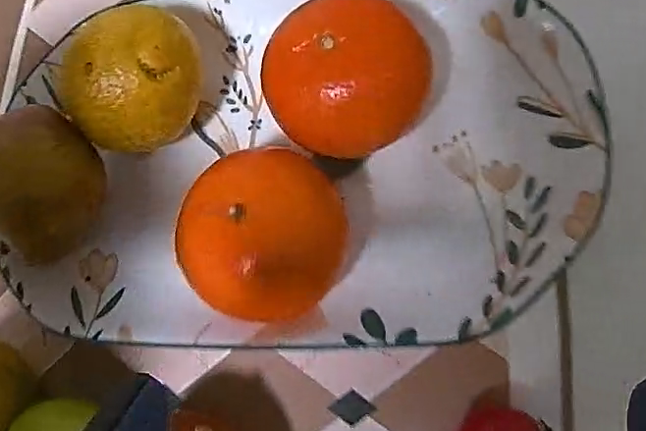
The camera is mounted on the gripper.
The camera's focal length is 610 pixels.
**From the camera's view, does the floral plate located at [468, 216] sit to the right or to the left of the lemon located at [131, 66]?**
right

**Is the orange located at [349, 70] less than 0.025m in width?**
No

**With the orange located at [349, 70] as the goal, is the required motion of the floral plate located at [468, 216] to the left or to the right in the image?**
left

